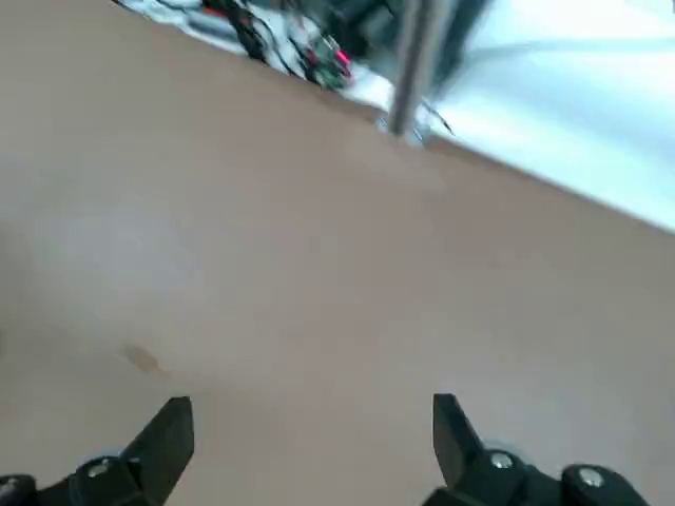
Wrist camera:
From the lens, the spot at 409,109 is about 22.1 in away.
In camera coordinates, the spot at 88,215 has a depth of 23.1 in.
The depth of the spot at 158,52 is 26.9 in.
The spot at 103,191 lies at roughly 23.6 in from the camera.
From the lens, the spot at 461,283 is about 21.9 in away.
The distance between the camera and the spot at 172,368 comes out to 20.5 in.
